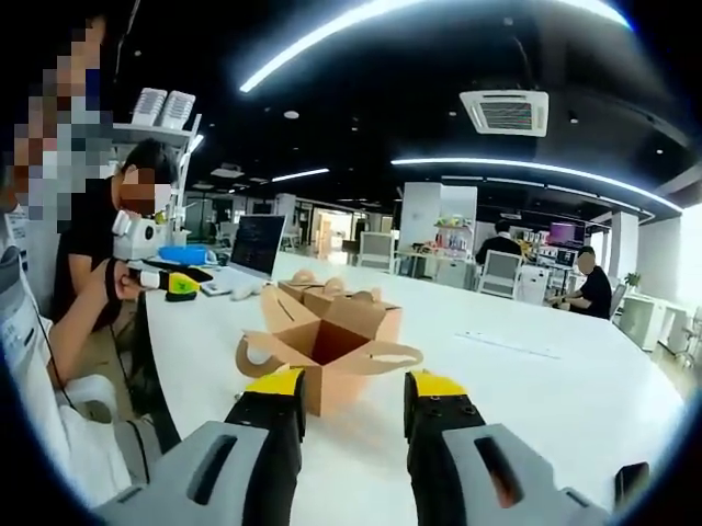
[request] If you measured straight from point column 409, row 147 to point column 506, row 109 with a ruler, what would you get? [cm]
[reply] Approx. 214.8 cm.
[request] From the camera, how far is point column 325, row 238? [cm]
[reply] Approx. 533.7 cm.
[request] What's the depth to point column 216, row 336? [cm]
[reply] Approx. 38.1 cm.
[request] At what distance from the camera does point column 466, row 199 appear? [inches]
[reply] Approx. 148.5 in.
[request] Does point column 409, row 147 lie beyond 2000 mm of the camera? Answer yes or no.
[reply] Yes.
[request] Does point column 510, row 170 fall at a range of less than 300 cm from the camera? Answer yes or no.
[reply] No.
